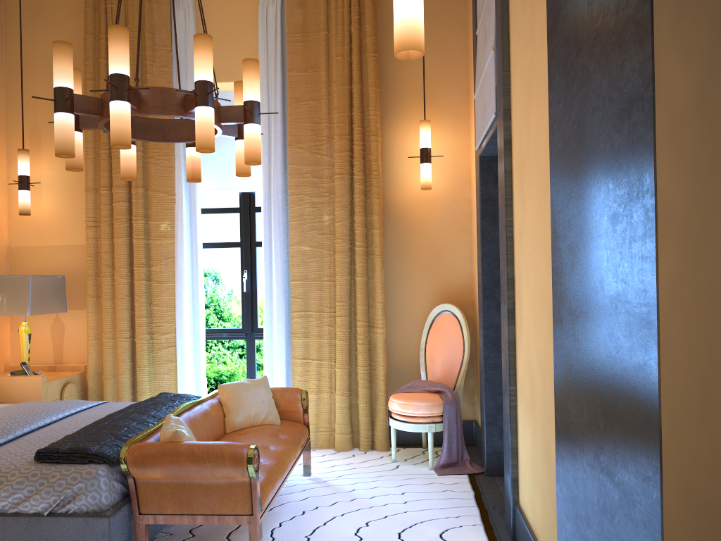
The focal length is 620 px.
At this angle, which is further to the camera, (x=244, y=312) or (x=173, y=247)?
(x=244, y=312)

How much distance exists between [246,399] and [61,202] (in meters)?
2.59

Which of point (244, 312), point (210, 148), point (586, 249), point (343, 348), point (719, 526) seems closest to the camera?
point (719, 526)

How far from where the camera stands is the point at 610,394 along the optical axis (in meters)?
0.99

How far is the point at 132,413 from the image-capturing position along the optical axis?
3530mm

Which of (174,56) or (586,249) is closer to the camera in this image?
(586,249)

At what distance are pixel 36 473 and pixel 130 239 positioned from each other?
8.63 ft

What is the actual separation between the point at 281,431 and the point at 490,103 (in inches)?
91.9

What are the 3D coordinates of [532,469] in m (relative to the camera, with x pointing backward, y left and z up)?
(-2.78, -0.77, -0.83)

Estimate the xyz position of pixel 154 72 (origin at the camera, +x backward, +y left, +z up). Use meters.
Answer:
(-5.04, 1.66, 1.71)

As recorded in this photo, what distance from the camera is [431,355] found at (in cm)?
484

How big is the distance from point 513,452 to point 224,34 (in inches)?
158

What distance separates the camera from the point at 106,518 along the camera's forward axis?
2693mm

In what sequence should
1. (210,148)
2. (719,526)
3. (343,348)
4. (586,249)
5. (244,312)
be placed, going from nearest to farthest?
(719,526) → (586,249) → (210,148) → (343,348) → (244,312)

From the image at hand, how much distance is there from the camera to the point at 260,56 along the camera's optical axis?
5.04 m

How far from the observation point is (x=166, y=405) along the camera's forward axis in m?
3.80

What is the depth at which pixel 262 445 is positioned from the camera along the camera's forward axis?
3596 mm

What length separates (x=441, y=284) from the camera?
16.5 feet

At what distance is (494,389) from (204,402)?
74.9 inches

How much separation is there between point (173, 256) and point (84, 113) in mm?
2145

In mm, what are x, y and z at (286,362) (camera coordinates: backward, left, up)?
(-5031, 593, -635)

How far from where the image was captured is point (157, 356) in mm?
5065

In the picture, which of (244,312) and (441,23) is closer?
(441,23)
